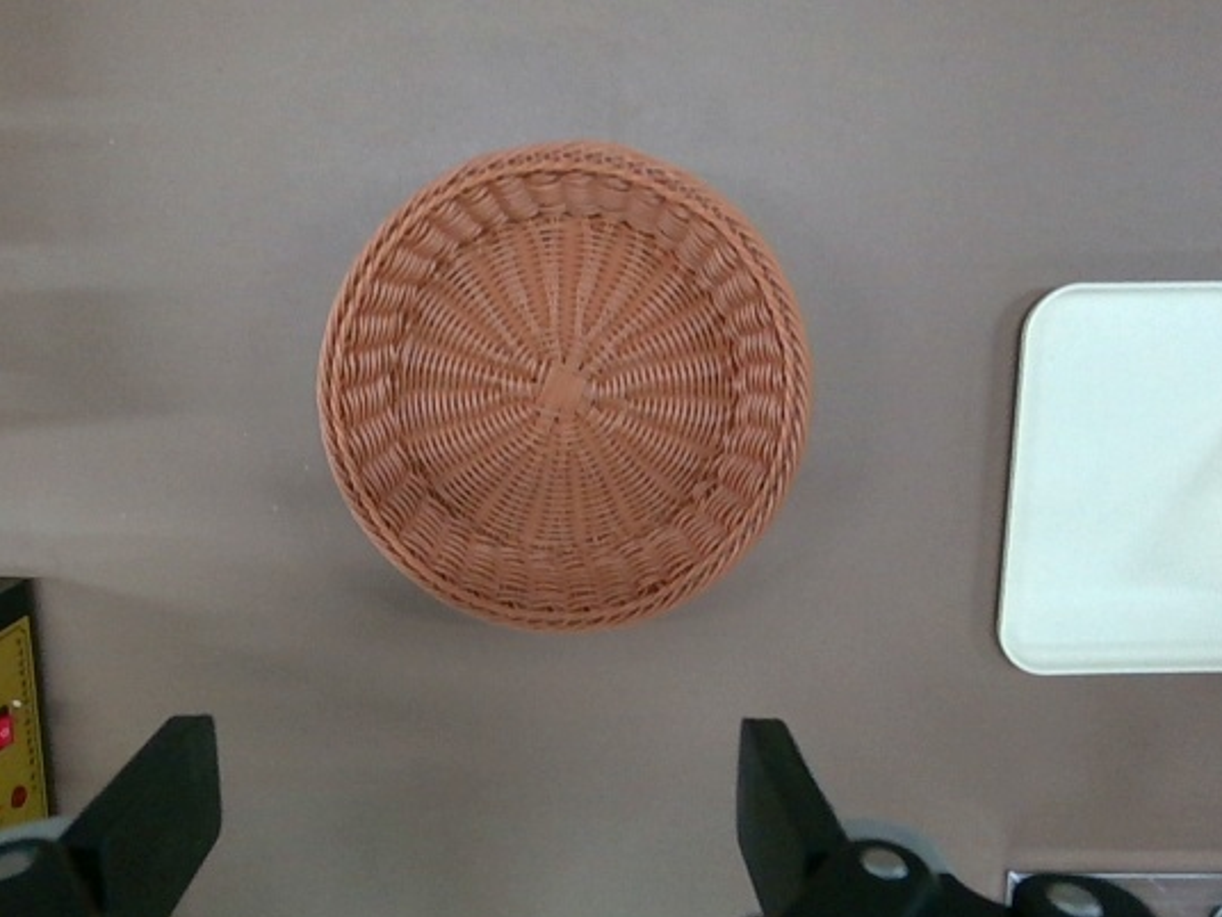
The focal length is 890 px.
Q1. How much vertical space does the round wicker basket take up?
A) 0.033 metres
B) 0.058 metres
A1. B)

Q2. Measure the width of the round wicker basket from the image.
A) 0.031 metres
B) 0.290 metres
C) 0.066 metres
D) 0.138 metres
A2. B)

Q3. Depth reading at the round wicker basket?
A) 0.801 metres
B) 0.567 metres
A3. B)

